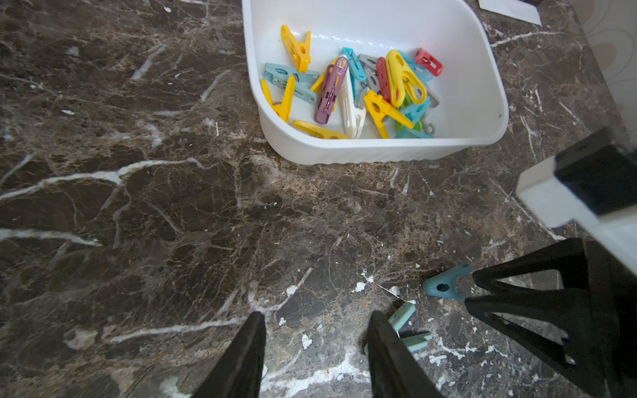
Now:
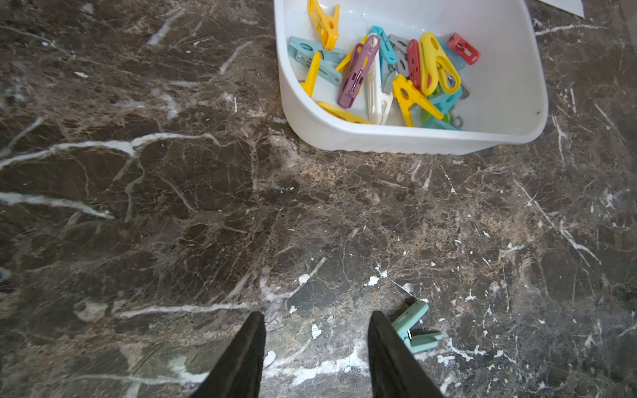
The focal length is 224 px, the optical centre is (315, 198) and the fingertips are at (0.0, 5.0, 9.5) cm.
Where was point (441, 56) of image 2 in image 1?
[407, 70]
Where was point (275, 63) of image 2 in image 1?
[250, 89]
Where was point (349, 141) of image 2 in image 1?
[325, 155]
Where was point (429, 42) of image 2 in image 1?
[394, 59]
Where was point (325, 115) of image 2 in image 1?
[298, 134]
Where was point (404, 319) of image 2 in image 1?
[393, 321]
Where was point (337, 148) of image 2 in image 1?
[316, 162]
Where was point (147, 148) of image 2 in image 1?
[133, 176]
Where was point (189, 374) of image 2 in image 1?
[181, 395]
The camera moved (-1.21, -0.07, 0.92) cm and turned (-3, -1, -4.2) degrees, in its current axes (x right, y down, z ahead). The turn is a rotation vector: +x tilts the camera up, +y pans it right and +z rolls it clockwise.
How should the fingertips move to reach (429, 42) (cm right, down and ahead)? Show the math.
Match in image 1: (394, 59)
Lens distortion: small
With the camera's turn undone = (394, 59) rotated by (3, 1, 4.2) degrees = (412, 48)
Shift in x = 412 - 429 = -17 px
Pixels from centre = 412 - 315 = 97 px
Depth = (focal length * move right - pixels from centre * move ahead) / shift = (224 * (-1.21) - 97 * 0.92) / (-17) = (-271.04 - 89.24) / (-17) = -360.28 / (-17) = 21.2 cm
Right of the camera ~ 10.9 cm
Down from the camera ~ -14.0 cm
Offset = (right, down, depth) - fingertips = (10.9, -14.0, 21.2) - (0.0, 5.0, 9.5) = (10.9, -19.0, 11.7) cm
Between the fingers? no
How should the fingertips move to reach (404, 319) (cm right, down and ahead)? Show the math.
Match in image 1: (393, 321)
Lens distortion: small
With the camera's turn undone = (393, 321) rotated by (3, 1, 4.2) degrees = (387, 312)
Shift in x = 387 - 404 = -17 px
Pixels from centre = 387 - 315 = 72 px
Depth = (focal length * move right - pixels from centre * move ahead) / shift = (224 * (-1.21) - 72 * 0.92) / (-17) = (-271.04 - 66.24) / (-17) = -337.28 / (-17) = 19.8 cm
Right of the camera ~ 8.0 cm
Down from the camera ~ 10.0 cm
Offset = (right, down, depth) - fingertips = (8.0, 10.0, 19.8) - (0.0, 5.0, 9.5) = (8.0, 5.0, 10.3) cm
Between the fingers? no
